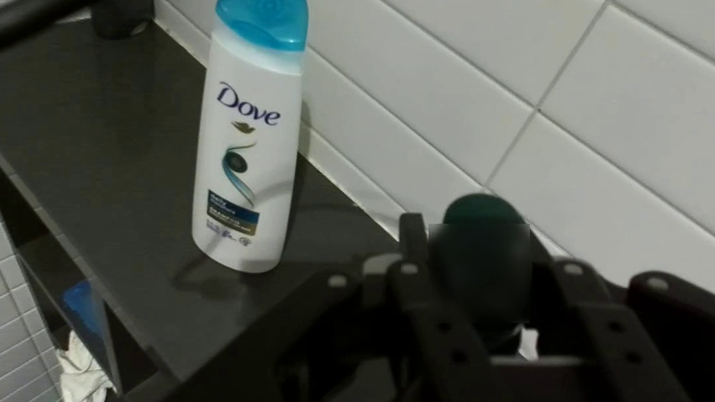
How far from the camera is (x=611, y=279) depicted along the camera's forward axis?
31.9 centimetres

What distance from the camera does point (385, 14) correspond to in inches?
13.92

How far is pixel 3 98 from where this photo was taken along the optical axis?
44.4 centimetres

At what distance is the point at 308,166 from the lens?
19.21 inches

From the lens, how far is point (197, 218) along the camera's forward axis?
0.369 meters

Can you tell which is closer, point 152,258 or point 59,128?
point 152,258

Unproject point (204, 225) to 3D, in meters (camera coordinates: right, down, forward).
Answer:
(-0.113, 0.018, 0.363)

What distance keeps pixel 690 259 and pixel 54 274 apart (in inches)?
28.43

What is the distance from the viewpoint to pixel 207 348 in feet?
1.123

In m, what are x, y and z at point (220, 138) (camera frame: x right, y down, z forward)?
(-0.083, -0.038, 0.298)

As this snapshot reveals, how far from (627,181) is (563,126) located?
5.0 cm

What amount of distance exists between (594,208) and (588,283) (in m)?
0.210

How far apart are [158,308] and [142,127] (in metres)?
0.192

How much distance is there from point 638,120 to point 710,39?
0.171ft

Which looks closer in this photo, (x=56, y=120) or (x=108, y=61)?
(x=56, y=120)

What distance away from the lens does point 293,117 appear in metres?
0.275

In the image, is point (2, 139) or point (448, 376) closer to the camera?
point (448, 376)

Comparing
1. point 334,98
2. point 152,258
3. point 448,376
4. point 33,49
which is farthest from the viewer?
point 33,49

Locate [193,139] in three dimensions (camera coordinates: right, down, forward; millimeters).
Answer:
(-157, -59, 469)

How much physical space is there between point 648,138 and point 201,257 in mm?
322

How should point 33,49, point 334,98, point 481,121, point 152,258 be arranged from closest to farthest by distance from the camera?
point 481,121 < point 152,258 < point 334,98 < point 33,49

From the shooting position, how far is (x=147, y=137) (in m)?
0.456

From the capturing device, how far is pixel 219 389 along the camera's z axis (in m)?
0.085
